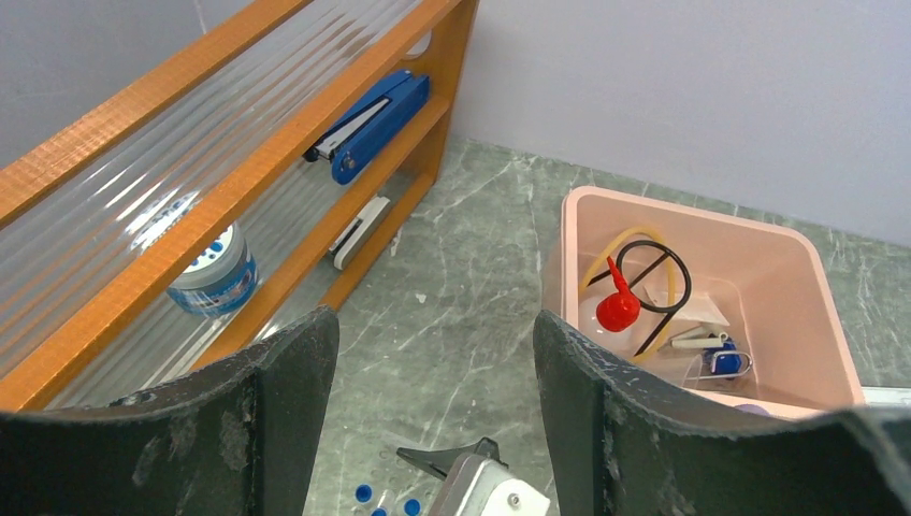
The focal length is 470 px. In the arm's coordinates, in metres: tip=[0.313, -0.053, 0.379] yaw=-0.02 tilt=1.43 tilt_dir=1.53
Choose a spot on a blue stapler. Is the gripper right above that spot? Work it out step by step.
Blue stapler: at (359, 134)
Where the gripper would land: (378, 464)
Offset right in the image ≈ -0.051 m
Offset up in the image ≈ 0.247 m
Image right, in the arm's axes = (cos(yaw), sin(yaw)) = (cos(-0.02), sin(-0.02)) = (1.000, -0.020)
Image up, in the arm's axes = (-sin(yaw), cos(yaw)) = (0.020, 1.000)
Move = offset right × image right + offset up × image up = -0.051 × (1.000, -0.020) + 0.247 × (0.020, 1.000) = (-0.046, 0.248) m
Goal = tip + move = (0.313, -0.053) + (-0.046, 0.248) = (0.267, 0.195) m
Distance to move = √((-0.046)² + 0.248²) = 0.252 m
Lined up (within 0.02 m)? 0.252 ≥ 0.02, so no
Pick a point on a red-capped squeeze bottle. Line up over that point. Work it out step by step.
Red-capped squeeze bottle: at (608, 314)
Where the gripper would land: (378, 464)
Offset right in the image ≈ 0.198 m
Offset up in the image ≈ 0.123 m
Image right, in the arm's axes = (cos(yaw), sin(yaw)) = (cos(-0.02), sin(-0.02)) = (1.000, -0.020)
Image up, in the arm's axes = (-sin(yaw), cos(yaw)) = (0.020, 1.000)
Move = offset right × image right + offset up × image up = 0.198 × (1.000, -0.020) + 0.123 × (0.020, 1.000) = (0.200, 0.119) m
Goal = tip + move = (0.313, -0.053) + (0.200, 0.119) = (0.513, 0.066) m
Distance to move = √(0.200² + 0.119²) = 0.233 m
Lined up already (within 0.02 m)? 0.233 ≥ 0.02, so no
